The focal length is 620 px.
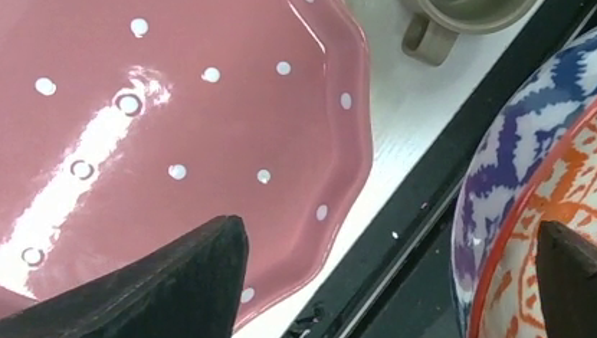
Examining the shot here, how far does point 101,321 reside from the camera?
0.090 metres

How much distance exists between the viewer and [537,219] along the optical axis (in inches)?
6.14

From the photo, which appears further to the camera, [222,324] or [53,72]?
[53,72]

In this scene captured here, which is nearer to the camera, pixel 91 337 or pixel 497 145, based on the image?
pixel 91 337

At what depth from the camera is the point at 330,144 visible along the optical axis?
272mm

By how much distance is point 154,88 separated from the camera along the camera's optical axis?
264 mm

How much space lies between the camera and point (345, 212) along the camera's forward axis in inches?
10.43

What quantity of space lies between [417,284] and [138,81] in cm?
18.7

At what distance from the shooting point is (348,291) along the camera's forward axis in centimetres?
35.1

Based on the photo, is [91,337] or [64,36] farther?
[64,36]

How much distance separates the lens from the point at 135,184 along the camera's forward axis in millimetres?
268

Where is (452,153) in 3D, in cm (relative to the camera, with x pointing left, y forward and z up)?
(-8.6, 33.7, 0.9)

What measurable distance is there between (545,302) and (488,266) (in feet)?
0.103

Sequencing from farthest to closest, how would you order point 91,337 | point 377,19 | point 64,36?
point 377,19 → point 64,36 → point 91,337

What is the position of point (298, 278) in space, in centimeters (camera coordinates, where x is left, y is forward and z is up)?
(-0.1, 26.5, -4.6)

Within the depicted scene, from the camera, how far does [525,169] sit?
0.101 metres

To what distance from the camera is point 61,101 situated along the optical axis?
0.261 metres

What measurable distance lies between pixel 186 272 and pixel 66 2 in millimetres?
178

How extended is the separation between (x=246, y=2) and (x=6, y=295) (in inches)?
5.87

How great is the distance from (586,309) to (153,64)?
0.207 m

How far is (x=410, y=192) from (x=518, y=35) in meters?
0.104

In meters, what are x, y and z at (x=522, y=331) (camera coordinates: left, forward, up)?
(-0.057, 0.151, -0.041)

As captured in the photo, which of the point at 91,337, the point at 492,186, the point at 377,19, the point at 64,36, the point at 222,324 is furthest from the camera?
the point at 377,19
